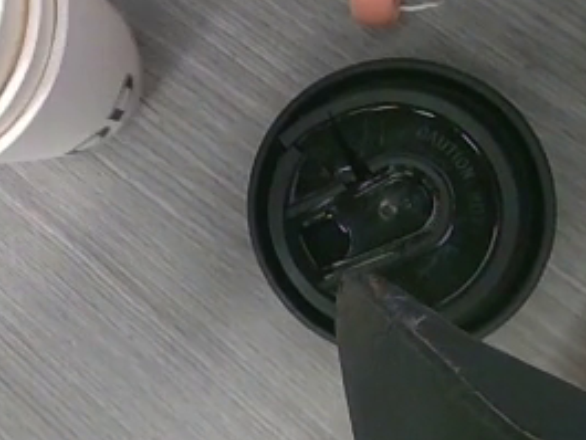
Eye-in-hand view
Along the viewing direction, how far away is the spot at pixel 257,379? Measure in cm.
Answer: Roughly 32.6 centimetres from the viewpoint.
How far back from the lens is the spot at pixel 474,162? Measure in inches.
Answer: It's about 9.8 inches away.
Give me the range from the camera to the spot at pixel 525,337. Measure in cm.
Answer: I'd estimate 31.4 centimetres.
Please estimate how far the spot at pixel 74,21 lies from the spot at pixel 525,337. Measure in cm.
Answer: Just about 18.8 centimetres.
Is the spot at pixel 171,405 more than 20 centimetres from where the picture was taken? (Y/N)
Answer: Y
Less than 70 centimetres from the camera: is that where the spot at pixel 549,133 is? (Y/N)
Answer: Y
